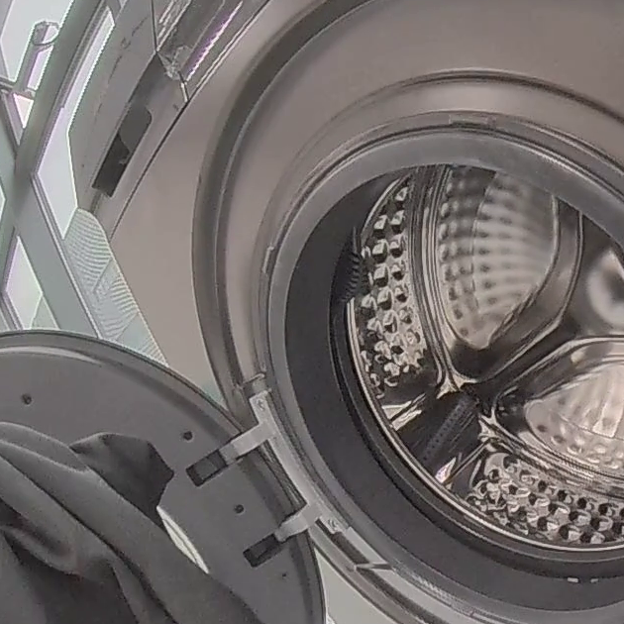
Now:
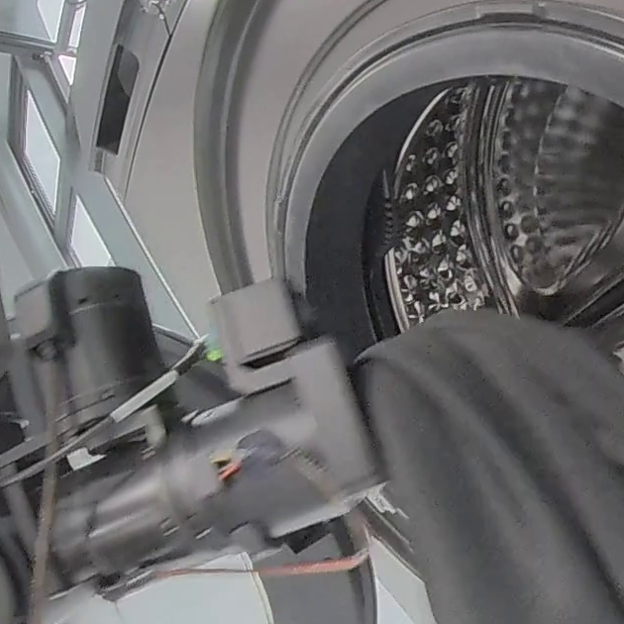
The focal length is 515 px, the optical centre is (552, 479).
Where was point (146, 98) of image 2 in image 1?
[151, 152]
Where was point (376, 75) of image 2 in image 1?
[363, 156]
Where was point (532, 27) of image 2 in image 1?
[483, 132]
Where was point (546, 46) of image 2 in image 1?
[480, 144]
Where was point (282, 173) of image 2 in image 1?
[270, 226]
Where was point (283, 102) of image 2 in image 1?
[278, 168]
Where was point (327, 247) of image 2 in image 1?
[300, 291]
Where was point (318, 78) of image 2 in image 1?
[311, 152]
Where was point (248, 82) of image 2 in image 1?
[247, 148]
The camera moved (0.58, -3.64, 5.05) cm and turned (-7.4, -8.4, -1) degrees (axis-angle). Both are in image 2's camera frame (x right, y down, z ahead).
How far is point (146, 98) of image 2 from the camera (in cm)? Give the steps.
In image 1: (151, 152)
Lens distortion: too large to triangulate
Estimated depth ≈ 20.5 cm
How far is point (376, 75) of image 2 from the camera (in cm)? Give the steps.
In image 1: (363, 156)
Lens distortion: too large to triangulate
Estimated depth ≈ 14.7 cm
